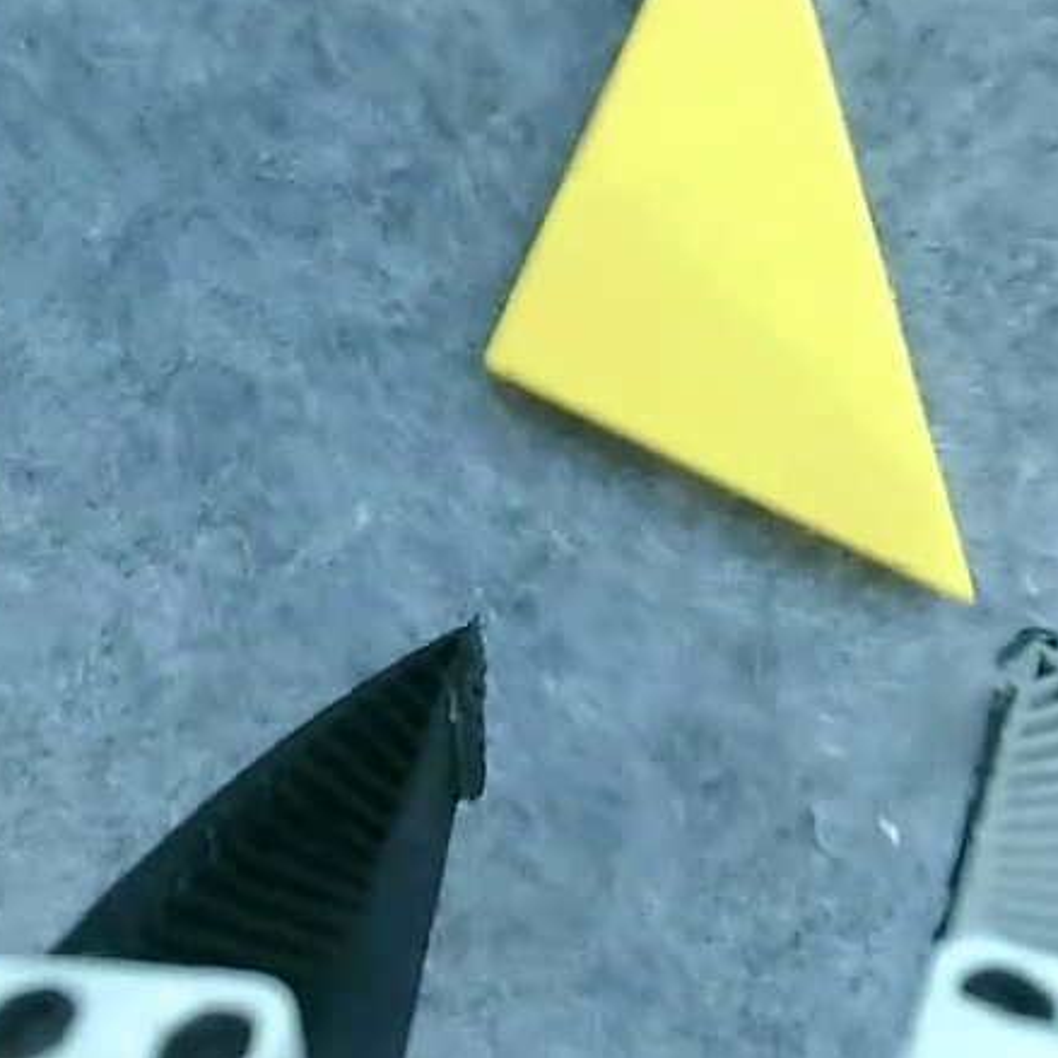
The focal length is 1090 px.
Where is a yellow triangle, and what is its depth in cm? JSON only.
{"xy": [702, 300], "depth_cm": 13.4}
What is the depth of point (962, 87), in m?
0.128
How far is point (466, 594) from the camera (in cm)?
15.2
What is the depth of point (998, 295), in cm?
13.3
